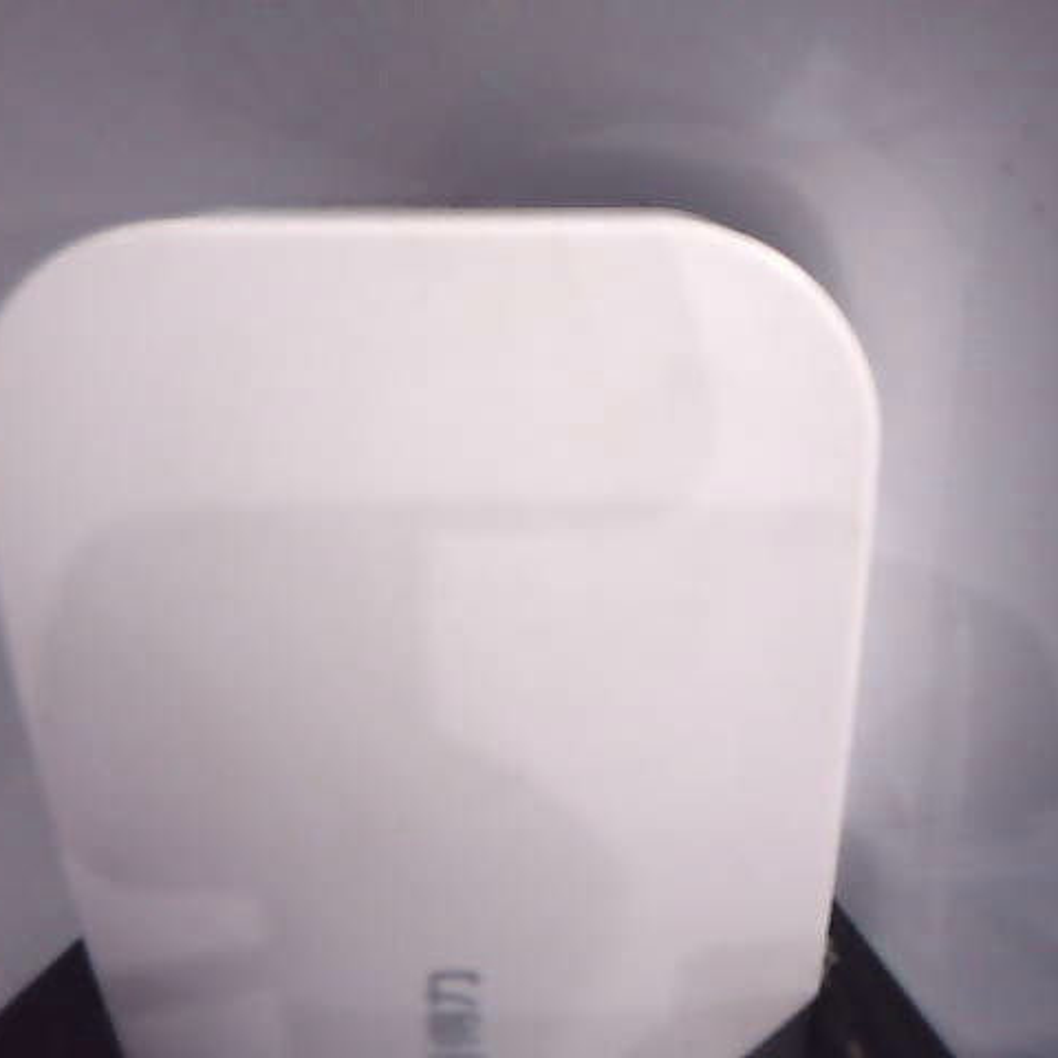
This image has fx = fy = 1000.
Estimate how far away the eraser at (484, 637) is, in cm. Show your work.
Real size: about 6.3 cm
Opposite edges: (7, 637), (860, 637)
Size in pixels = 860 - 7 = 853 px
Depth = focal length * real size / size in pixels = 1000 * 6.3 / 853 = 7.4 cm
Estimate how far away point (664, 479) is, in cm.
7.1
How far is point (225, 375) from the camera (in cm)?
6.9
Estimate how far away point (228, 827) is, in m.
0.08
